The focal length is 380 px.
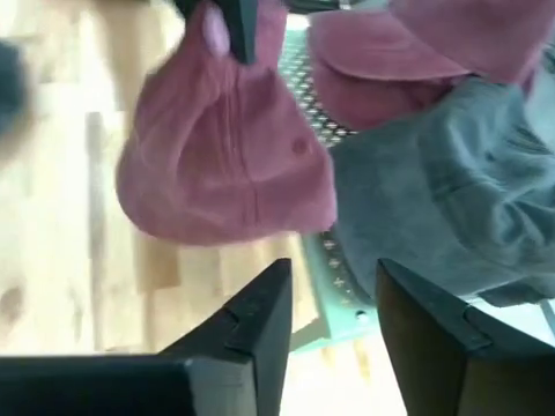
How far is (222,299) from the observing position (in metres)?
0.42

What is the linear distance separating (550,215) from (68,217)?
1.442 feet

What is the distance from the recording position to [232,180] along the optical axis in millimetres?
209

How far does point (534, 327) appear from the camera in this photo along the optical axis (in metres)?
1.56

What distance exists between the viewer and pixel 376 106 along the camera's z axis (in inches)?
12.74

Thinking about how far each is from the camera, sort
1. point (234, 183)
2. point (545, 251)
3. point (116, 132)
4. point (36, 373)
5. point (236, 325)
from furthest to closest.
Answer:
point (116, 132) → point (545, 251) → point (234, 183) → point (236, 325) → point (36, 373)

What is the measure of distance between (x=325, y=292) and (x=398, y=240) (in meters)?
0.07

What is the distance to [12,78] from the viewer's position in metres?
0.42

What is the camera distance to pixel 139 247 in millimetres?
415

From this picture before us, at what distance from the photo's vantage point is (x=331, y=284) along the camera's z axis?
0.29 metres

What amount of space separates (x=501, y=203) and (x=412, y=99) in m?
0.13

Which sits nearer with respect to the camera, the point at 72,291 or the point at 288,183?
the point at 288,183

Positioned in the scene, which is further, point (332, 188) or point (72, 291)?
point (72, 291)

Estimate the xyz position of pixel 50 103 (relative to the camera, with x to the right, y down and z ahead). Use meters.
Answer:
(-0.266, -0.123, 0.455)

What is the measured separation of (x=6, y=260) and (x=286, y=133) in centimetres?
33.4

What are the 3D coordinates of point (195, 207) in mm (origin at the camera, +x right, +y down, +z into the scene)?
(-49, 0, 231)

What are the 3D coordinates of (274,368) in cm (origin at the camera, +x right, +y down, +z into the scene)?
(0.0, 3.2, 7.6)

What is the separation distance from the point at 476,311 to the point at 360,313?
8.90 inches

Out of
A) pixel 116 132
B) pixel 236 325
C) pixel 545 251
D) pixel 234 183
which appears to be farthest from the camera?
pixel 116 132

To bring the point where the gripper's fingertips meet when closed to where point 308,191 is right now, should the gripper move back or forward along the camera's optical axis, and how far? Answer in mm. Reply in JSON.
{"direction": "forward", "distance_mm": 108}

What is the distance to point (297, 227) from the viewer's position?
23.8cm

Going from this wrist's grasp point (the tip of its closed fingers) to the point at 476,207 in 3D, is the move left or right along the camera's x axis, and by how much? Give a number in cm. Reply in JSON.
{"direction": "right", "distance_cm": 11.6}

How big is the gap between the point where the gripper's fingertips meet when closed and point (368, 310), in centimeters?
19.9

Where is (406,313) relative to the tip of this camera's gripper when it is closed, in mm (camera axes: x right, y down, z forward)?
(9, 4, -30)

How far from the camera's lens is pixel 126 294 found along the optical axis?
0.39 metres

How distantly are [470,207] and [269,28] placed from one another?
173mm
